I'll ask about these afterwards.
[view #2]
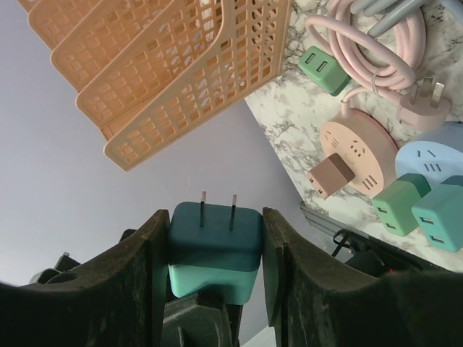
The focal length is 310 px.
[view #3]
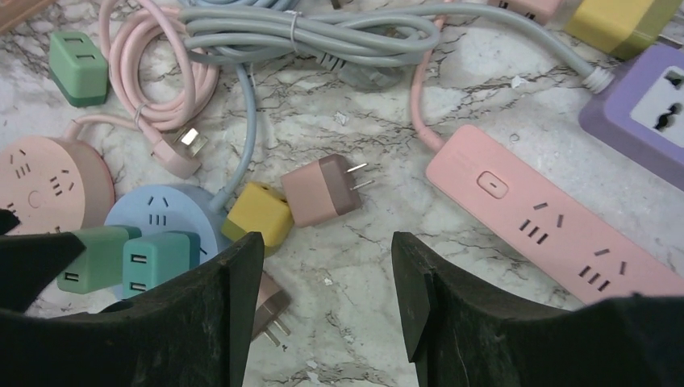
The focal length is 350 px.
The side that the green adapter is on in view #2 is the right.
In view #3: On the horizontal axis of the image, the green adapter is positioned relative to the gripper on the left.
